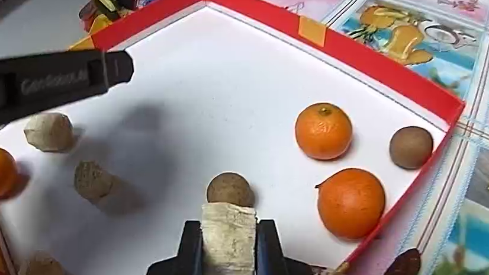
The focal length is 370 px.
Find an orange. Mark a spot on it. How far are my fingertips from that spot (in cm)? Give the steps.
Where the fingertips would meet: pixel (228, 241), depth: about 12.9 cm
Orange: pixel (350, 203), depth: about 14.6 cm
Forward = object depth - fingertip depth = 14.6 - 12.9 = 1.7 cm
Right of the fingertips: about 5.1 cm
Down from the fingertips: about -1.0 cm
Distance = sqrt(forward^2 + right^2 + down^2) = sqrt(1.7^2 + 5.1^2 + (-1.0)^2) = 5.5 cm
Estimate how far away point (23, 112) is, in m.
0.088
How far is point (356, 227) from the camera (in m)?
0.145
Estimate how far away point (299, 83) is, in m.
0.238
